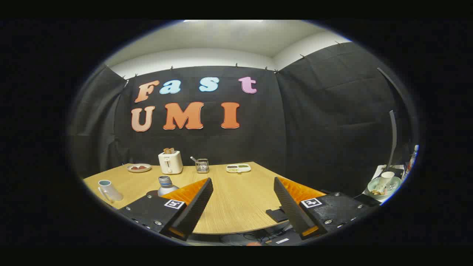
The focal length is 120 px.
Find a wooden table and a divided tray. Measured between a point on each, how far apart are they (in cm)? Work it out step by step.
Wooden table: pixel (236, 201), depth: about 40.6 cm
Divided tray: pixel (238, 169), depth: about 86.0 cm
Offset across the image: about 1.4 cm
Depth offset = 86.0 - 40.6 = 45.4 cm
Total distance = sqrt(offset across the image^2 + depth offset^2) = sqrt(1.4^2 + 45.4^2) = 45.4 cm
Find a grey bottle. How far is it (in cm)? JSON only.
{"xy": [165, 185], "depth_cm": 22.6}
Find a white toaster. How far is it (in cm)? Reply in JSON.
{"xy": [170, 162], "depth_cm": 69.0}
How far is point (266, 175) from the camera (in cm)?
72.9
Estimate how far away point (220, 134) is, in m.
1.036
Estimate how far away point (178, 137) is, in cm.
93.3
